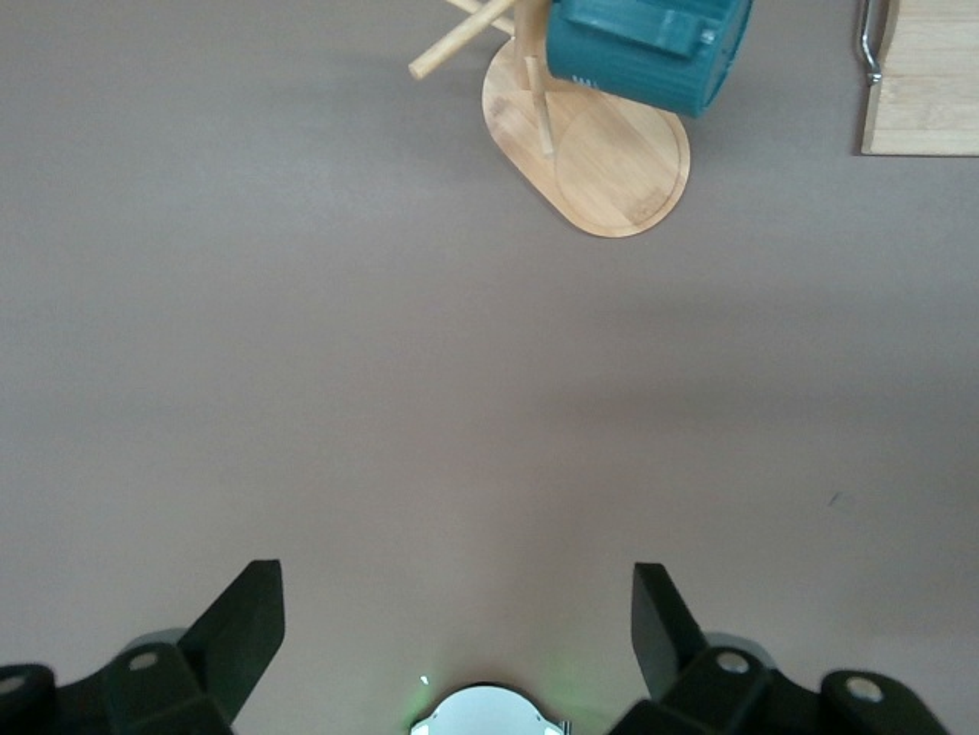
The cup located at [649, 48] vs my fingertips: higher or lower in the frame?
higher
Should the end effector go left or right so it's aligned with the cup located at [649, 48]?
right
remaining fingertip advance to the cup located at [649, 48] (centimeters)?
17 cm
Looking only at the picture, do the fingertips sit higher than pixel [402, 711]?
yes
